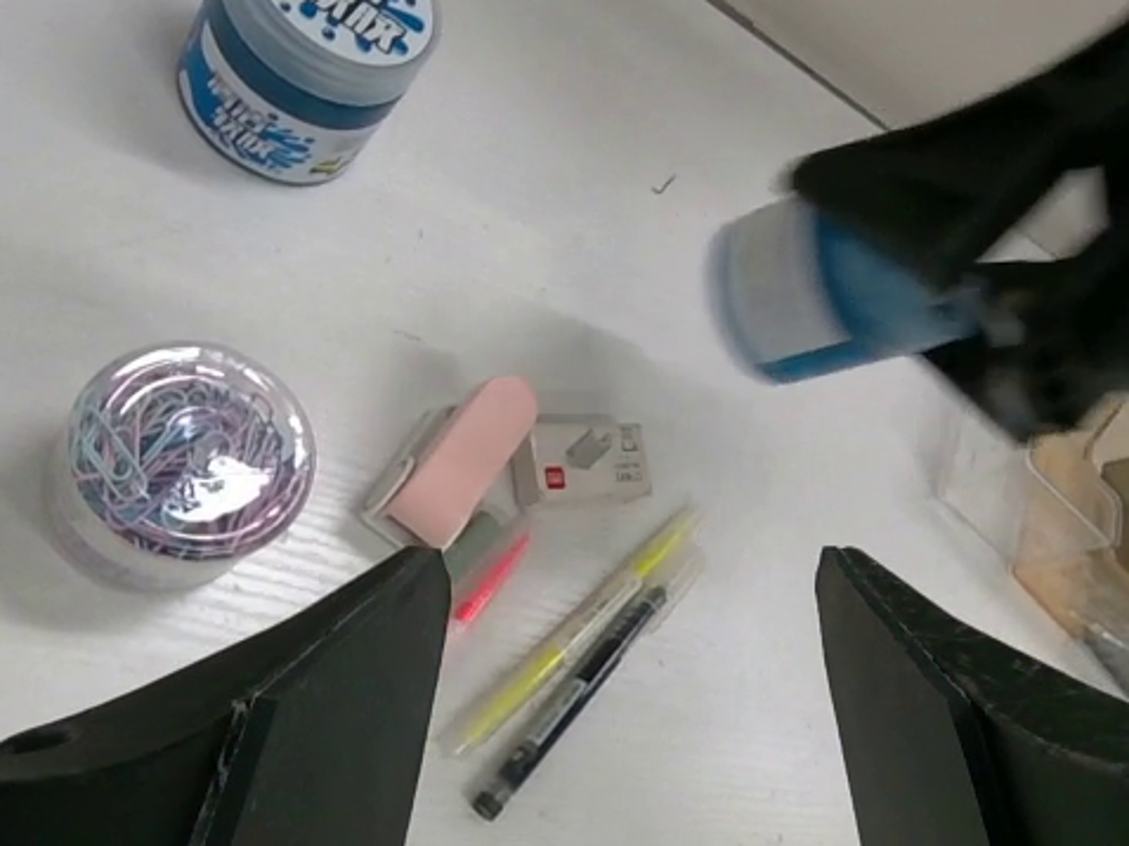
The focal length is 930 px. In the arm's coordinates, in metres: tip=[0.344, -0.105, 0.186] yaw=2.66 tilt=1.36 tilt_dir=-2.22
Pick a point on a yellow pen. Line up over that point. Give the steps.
Yellow pen: pixel (560, 646)
Where the gripper would land: (281, 705)
Error right in the image ~ 0.096 m
Error up in the image ~ 0.031 m
Image right, in the arm's axes = (cos(yaw), sin(yaw)) = (cos(2.66), sin(2.66)) = (-0.886, 0.463)
Image up, in the arm's axes = (-sin(yaw), cos(yaw)) = (-0.463, -0.886)
Move = error right * image right + error up * image up = 0.096 * (-0.886, 0.463) + 0.031 * (-0.463, -0.886) = (-0.099, 0.017) m
Goal = tip + move = (0.344, -0.105) + (-0.099, 0.017) = (0.245, -0.088) m
Distance to move = sqrt((-0.099)**2 + 0.017**2) = 0.100 m
Lined up to begin with (within 0.02 m)? 0.100 >= 0.02, so no
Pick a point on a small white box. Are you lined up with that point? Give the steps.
Small white box: pixel (577, 461)
Where the gripper would land: (281, 705)
Error right in the image ~ 0.090 m
Error up in the image ~ 0.098 m
Image right, in the arm's axes = (cos(yaw), sin(yaw)) = (cos(2.66), sin(2.66)) = (-0.886, 0.463)
Image up, in the arm's axes = (-sin(yaw), cos(yaw)) = (-0.463, -0.886)
Move = error right * image right + error up * image up = 0.090 * (-0.886, 0.463) + 0.098 * (-0.463, -0.886) = (-0.125, -0.045) m
Goal = tip + move = (0.344, -0.105) + (-0.125, -0.045) = (0.219, -0.150) m
Distance to move = sqrt((-0.125)**2 + (-0.045)**2) = 0.133 m
Lined up (within 0.02 m)? 0.133 >= 0.02, so no
